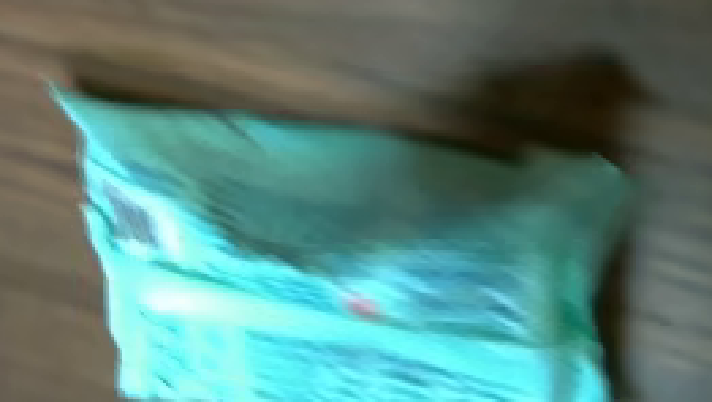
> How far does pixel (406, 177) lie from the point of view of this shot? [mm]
174 millimetres.
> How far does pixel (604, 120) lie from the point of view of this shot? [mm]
161 millimetres.
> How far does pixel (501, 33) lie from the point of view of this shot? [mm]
161 millimetres.
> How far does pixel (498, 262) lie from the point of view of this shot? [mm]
155 millimetres.
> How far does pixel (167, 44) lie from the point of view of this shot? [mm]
189 millimetres.
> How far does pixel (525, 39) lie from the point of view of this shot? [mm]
160 millimetres.
